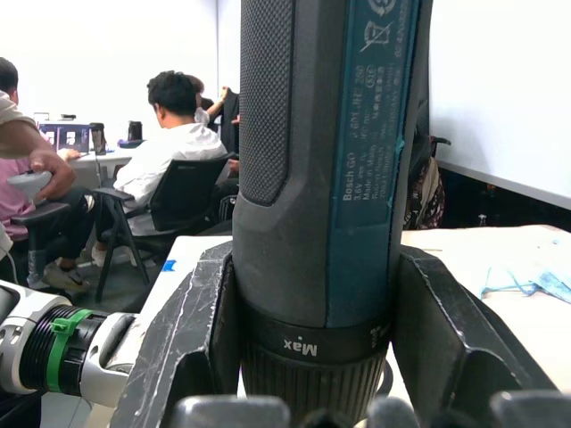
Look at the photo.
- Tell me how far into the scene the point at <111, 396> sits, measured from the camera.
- 216 millimeters
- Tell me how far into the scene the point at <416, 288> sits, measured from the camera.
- 71 millimeters
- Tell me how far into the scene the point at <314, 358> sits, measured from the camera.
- 73 millimeters
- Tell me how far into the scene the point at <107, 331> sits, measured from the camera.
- 228 millimeters
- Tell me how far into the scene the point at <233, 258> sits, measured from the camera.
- 80 millimeters
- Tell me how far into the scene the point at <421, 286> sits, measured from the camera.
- 69 millimeters
